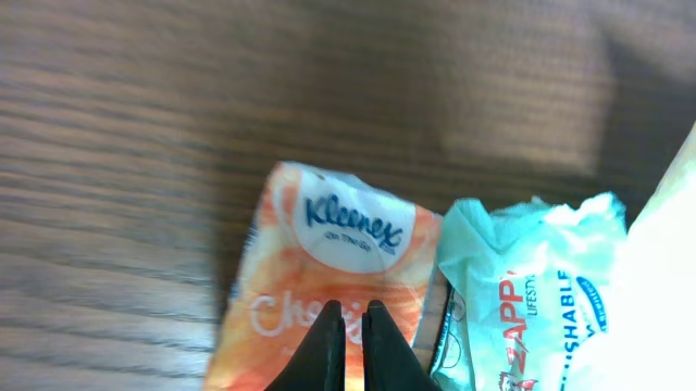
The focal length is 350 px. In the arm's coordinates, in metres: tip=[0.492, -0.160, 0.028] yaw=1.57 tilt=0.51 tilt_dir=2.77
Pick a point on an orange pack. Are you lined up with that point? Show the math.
Orange pack: pixel (342, 244)
Where the gripper would land: (329, 291)
Offset right in the picture ≈ -0.001 m
Offset up in the picture ≈ 0.020 m
Picture right, in the arm's axes = (cos(yaw), sin(yaw)) = (cos(1.57), sin(1.57)) = (0.001, 1.000)
Picture up, in the arm's axes = (-sin(yaw), cos(yaw)) = (-1.000, 0.001)
Move = offset right × picture right + offset up × picture up = -0.001 × (0.001, 1.000) + 0.020 × (-1.000, 0.001) = (-0.020, -0.001) m
New position = tip + move = (0.492, -0.160) + (-0.020, -0.001) = (0.472, -0.161) m
Distance to move = √((-0.020)² + (-0.001)²) = 0.02002 m
Lined up (within 0.02 m)? 0.02002 ≥ 0.02, so no
